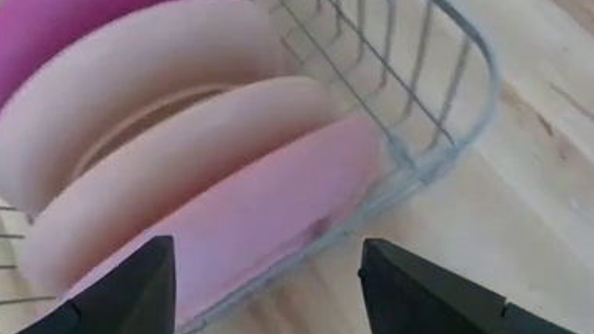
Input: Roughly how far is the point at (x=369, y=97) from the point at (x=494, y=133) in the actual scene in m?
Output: 0.09 metres.
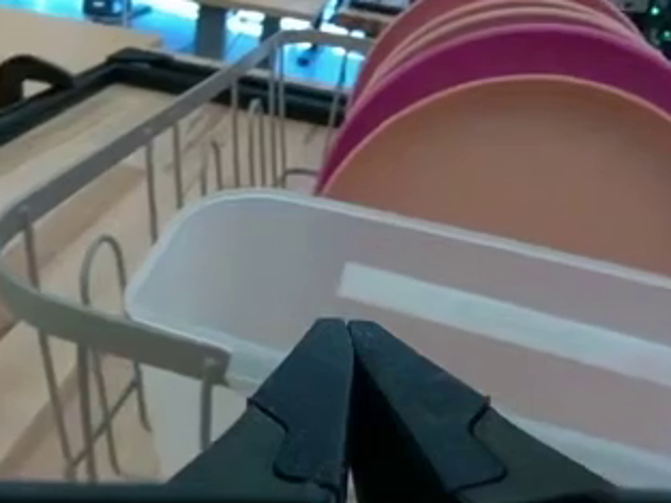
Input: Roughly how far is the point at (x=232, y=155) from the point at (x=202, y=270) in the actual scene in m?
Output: 0.36 metres.
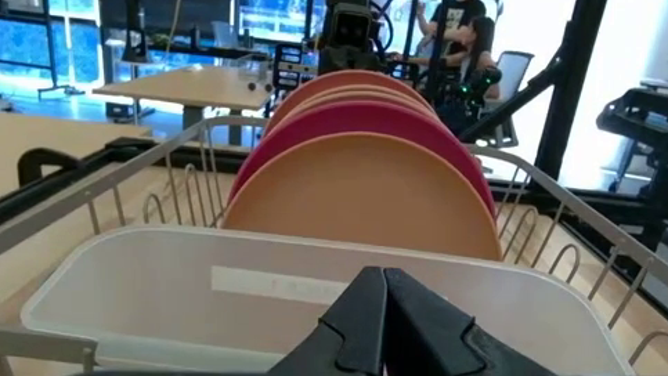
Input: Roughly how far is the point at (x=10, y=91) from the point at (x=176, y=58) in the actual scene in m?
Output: 1.46 metres.
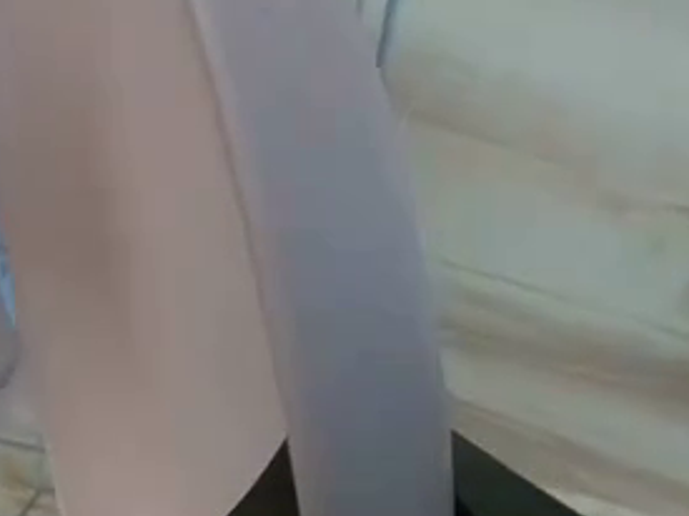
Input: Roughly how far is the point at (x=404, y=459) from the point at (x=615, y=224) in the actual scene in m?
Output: 0.28 metres.
